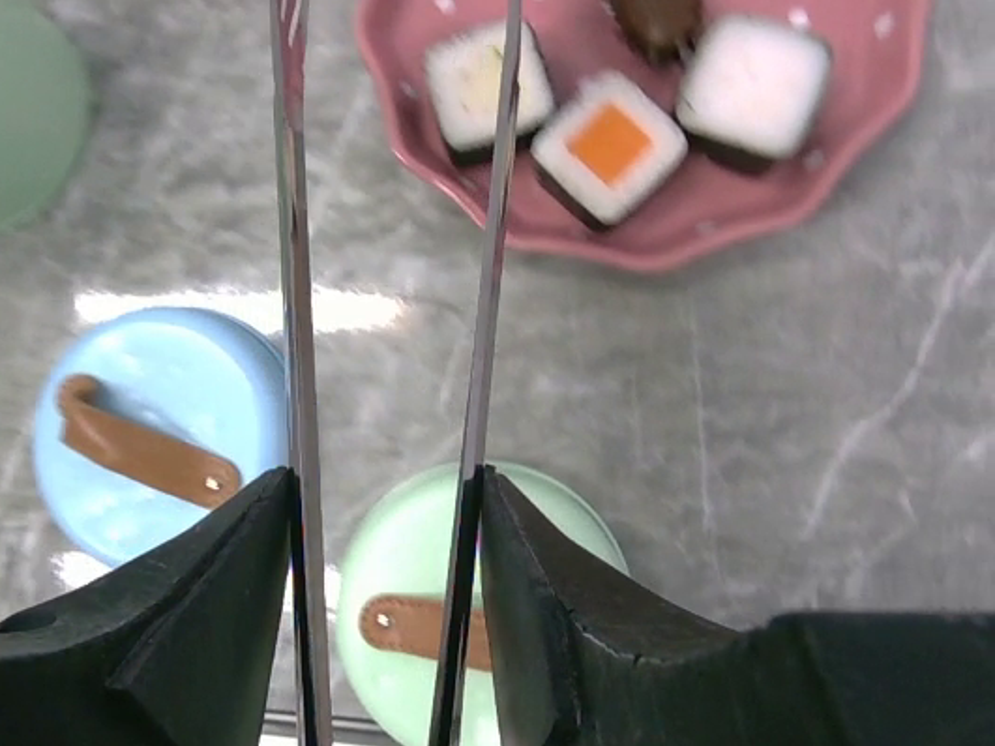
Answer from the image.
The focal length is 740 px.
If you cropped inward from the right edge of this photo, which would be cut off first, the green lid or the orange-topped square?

the orange-topped square

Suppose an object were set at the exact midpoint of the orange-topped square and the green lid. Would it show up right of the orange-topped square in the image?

no

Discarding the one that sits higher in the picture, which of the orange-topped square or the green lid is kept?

the green lid

